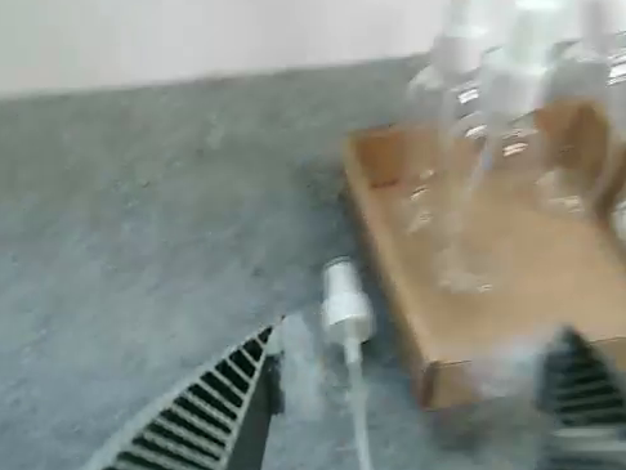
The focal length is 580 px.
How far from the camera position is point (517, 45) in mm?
212

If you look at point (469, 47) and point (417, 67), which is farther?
point (417, 67)

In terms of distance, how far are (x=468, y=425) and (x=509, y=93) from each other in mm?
138

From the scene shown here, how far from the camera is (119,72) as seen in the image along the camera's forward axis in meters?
0.436

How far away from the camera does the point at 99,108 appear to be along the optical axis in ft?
1.387

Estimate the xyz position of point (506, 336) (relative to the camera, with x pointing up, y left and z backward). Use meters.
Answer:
(-0.048, -0.092, -0.276)

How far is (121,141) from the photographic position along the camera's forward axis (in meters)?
0.395

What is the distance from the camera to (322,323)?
0.287 metres

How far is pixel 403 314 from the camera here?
0.248 metres

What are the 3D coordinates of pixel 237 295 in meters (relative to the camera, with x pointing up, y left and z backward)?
(-0.032, 0.039, -0.301)

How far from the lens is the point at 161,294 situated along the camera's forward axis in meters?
0.304

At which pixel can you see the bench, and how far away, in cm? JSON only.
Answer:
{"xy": [89, 254], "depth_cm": 32.5}

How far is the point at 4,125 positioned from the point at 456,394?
357 mm

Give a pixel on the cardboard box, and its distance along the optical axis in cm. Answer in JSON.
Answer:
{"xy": [539, 283], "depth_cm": 29.7}

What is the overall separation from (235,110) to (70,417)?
239 mm

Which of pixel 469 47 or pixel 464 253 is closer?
pixel 469 47

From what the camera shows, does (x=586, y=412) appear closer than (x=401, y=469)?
Yes

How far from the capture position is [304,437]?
24.7cm

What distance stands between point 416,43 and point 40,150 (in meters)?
0.281
